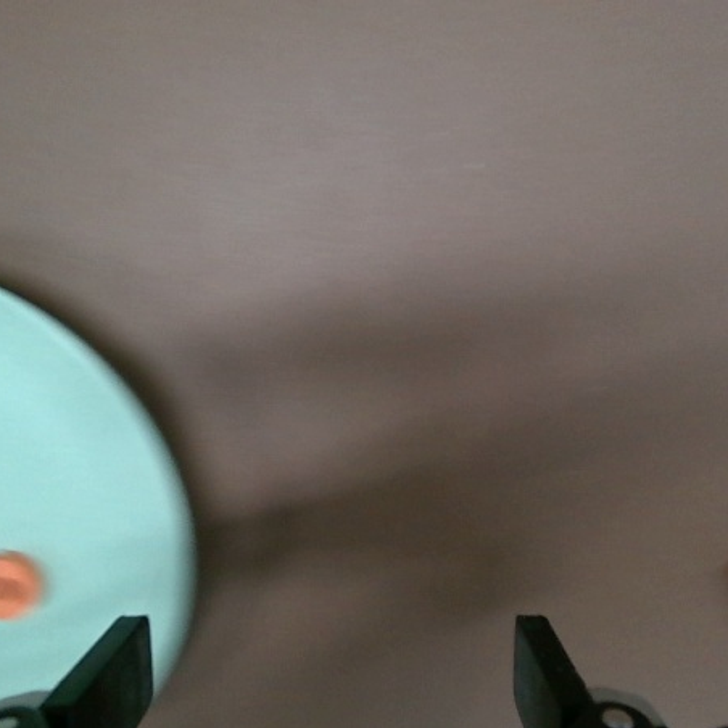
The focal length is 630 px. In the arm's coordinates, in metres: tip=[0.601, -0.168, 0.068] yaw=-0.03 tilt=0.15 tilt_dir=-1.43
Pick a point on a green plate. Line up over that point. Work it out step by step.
Green plate: at (2, 442)
Going straight down, the gripper lands at: (341, 514)
Offset right in the image ≈ -0.118 m
Offset up in the image ≈ 0.033 m
Image right, in the arm's axes = (cos(yaw), sin(yaw)) = (cos(-0.03), sin(-0.03)) = (1.000, -0.030)
Image up, in the arm's axes = (-sin(yaw), cos(yaw)) = (0.030, 1.000)
Move = offset right × image right + offset up × image up = -0.118 × (1.000, -0.030) + 0.033 × (0.030, 1.000) = (-0.117, 0.037) m
Target = tip + move = (0.601, -0.168) + (-0.117, 0.037) = (0.484, -0.131) m
Length of the move = √((-0.117)² + 0.037²) = 0.123 m
Lined up before moving (within 0.02 m)? 0.123 ≥ 0.02, so no
